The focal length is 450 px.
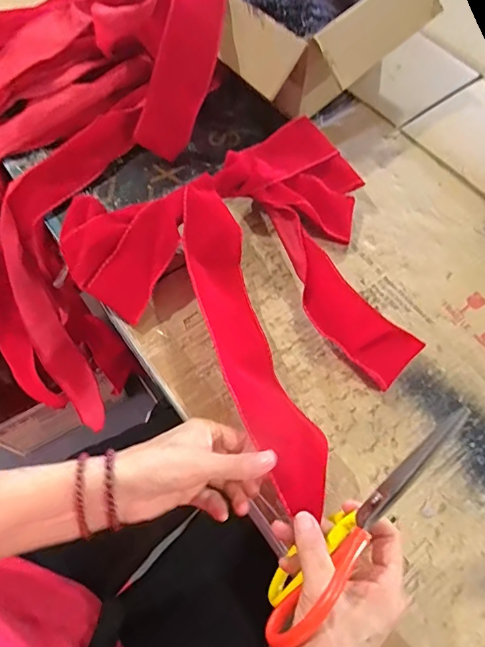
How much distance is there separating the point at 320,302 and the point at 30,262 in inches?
14.16

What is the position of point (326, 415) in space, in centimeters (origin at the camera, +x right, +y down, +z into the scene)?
(8.0, 8.8, 44.0)

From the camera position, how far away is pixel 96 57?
22.41 inches

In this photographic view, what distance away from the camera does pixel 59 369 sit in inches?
27.49

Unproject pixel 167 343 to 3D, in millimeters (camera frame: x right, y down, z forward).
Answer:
(-76, 20, 455)

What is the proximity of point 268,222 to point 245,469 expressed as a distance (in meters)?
0.296

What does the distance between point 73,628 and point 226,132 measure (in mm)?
561

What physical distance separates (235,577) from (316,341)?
0.849 feet

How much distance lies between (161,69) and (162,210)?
168mm

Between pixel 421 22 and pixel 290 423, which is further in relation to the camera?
pixel 421 22

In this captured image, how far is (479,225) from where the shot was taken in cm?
54.5

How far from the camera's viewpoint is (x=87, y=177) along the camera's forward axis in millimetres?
520

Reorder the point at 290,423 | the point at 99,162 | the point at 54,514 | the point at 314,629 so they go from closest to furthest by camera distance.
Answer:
the point at 314,629 < the point at 54,514 < the point at 290,423 < the point at 99,162

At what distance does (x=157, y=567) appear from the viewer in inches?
20.50

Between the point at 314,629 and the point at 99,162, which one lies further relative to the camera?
the point at 99,162

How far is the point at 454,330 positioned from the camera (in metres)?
0.488

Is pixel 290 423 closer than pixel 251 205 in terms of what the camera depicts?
Yes

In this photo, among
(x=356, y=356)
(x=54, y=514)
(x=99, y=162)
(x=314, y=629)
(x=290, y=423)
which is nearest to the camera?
(x=314, y=629)

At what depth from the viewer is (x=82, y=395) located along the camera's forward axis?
0.746 meters

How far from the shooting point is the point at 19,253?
540 mm

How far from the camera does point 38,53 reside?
0.564 metres

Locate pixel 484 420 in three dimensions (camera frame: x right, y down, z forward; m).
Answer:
(0.233, 0.094, 0.451)

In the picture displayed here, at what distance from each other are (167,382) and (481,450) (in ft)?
1.000
